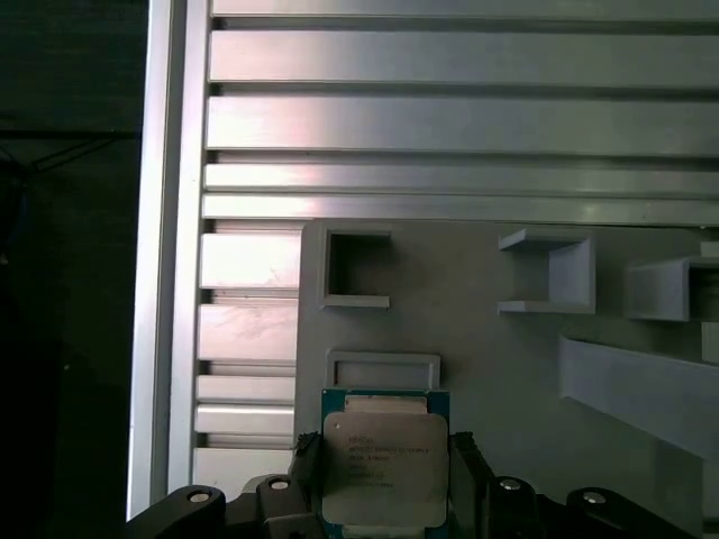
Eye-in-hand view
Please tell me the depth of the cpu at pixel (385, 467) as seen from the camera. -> 15.1 centimetres
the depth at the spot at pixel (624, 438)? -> 23.5 centimetres
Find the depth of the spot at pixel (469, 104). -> 25.3 centimetres
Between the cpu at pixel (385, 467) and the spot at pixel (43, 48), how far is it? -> 144.4 centimetres
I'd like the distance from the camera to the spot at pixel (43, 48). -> 114.3 centimetres
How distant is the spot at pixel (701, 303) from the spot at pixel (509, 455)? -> 12.2 centimetres
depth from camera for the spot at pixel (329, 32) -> 25.7 centimetres
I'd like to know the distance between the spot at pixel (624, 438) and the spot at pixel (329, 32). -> 27.9 centimetres
